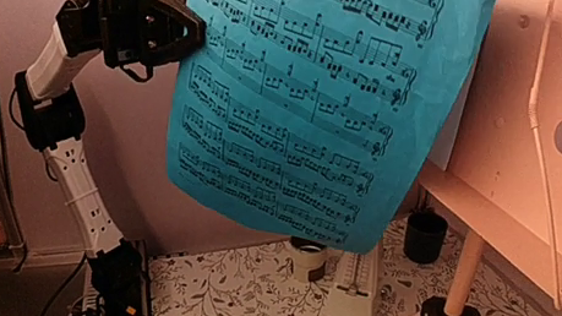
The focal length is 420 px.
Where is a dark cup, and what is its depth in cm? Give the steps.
Pixel: (426, 228)
Opposite edges: (417, 263), (430, 210)
Apparent span = sqrt((430 - 417)^2 + (263 - 210)^2) = 55 px
Actual span: about 12.0 cm
Distance = focal length * actual span / apparent span = 420 * 12.0 / 55 = 91.6 cm
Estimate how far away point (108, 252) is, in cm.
61.6
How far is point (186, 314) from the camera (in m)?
0.70
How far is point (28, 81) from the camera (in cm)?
54.7
